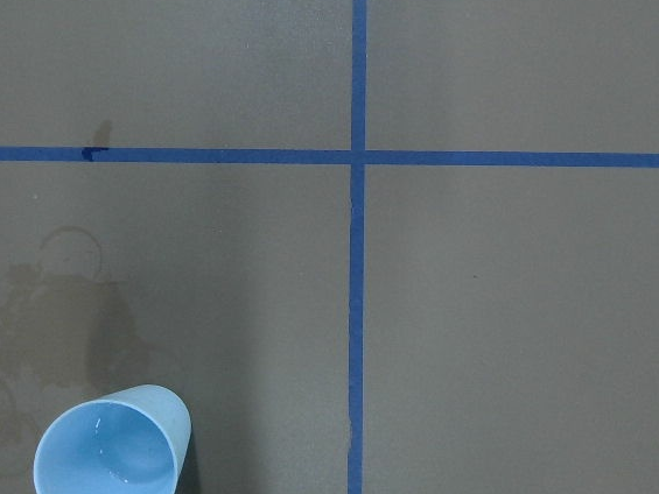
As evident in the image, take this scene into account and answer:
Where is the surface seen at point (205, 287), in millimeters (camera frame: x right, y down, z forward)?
(-86, 28, 372)

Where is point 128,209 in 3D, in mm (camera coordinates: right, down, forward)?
(-140, -26, 371)

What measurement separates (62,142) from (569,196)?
35.8 cm

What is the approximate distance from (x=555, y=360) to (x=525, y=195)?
0.386ft

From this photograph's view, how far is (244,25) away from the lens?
1.234ft

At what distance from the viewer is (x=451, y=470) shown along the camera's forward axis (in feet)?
1.24

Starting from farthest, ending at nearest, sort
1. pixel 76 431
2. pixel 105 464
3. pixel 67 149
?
1. pixel 67 149
2. pixel 105 464
3. pixel 76 431

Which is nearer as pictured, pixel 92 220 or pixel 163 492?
pixel 163 492

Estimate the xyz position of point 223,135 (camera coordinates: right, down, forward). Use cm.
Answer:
(-7.4, -7.8, 37.4)

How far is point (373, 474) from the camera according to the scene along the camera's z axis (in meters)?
0.37

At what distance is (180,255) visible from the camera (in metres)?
0.37

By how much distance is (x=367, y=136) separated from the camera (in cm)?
37.9

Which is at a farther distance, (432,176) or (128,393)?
(432,176)

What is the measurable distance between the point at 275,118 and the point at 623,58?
25.1 cm

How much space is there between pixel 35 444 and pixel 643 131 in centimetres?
47.9

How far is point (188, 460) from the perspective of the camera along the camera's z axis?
0.37 meters

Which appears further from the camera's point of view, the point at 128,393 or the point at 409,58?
the point at 409,58

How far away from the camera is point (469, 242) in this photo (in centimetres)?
38.0

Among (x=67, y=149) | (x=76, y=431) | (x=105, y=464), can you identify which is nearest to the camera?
(x=76, y=431)

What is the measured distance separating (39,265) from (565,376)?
37.4 cm

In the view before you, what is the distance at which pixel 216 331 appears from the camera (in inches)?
14.65

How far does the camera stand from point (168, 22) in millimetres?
374

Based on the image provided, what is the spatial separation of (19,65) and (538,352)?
0.41m
